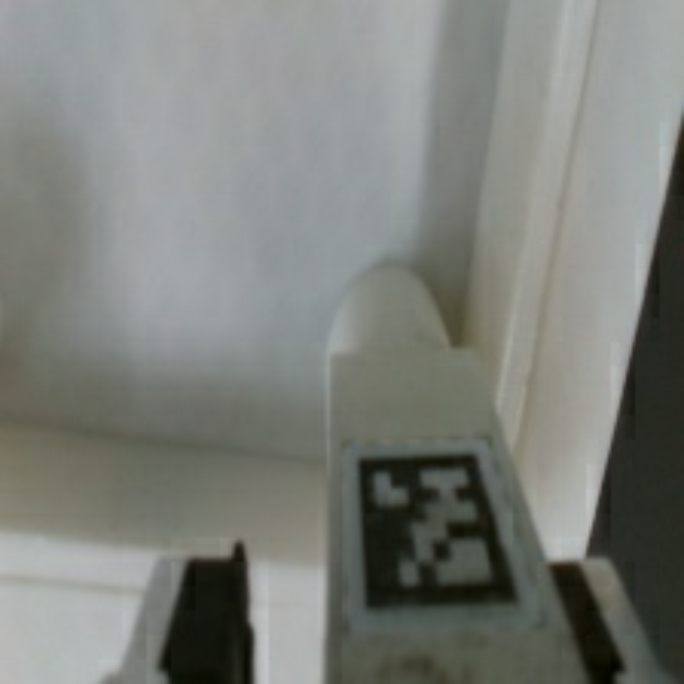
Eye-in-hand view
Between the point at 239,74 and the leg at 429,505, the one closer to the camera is the leg at 429,505.
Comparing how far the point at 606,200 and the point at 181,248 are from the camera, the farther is the point at 181,248.
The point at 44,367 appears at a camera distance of 124 mm.
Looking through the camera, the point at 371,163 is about 118 mm away.
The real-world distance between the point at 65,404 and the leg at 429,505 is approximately 101 mm.
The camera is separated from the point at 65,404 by 126 mm.
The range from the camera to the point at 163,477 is 124 mm.
